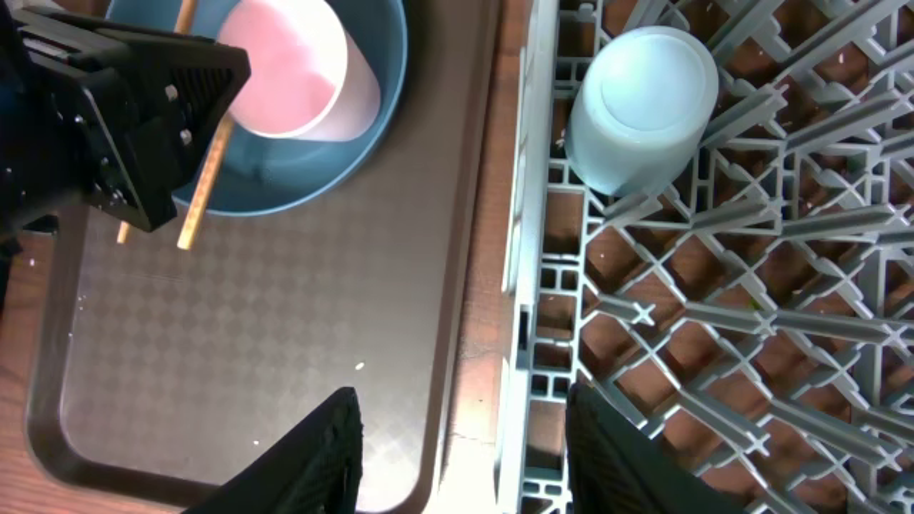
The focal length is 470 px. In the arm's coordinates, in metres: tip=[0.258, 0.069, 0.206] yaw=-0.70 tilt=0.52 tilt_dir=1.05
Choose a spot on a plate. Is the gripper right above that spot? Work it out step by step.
Plate: pixel (277, 172)
Spot straight below the gripper: (486, 333)
Error right in the image ≈ -0.146 m
Error up in the image ≈ 0.111 m
Image right, in the arm's axes = (cos(yaw), sin(yaw)) = (cos(-0.70), sin(-0.70)) = (0.765, -0.644)
Image up, in the arm's axes = (-sin(yaw), cos(yaw)) = (0.644, 0.765)
Move = error right * image right + error up * image up = -0.146 * (0.765, -0.644) + 0.111 * (0.644, 0.765) = (-0.040, 0.179) m
Goal = tip + move = (0.258, 0.069) + (-0.040, 0.179) = (0.218, 0.248) m
Length of the move = sqrt((-0.040)^2 + 0.179^2) = 0.183 m
Lined up (within 0.02 m)? 0.183 >= 0.02, so no
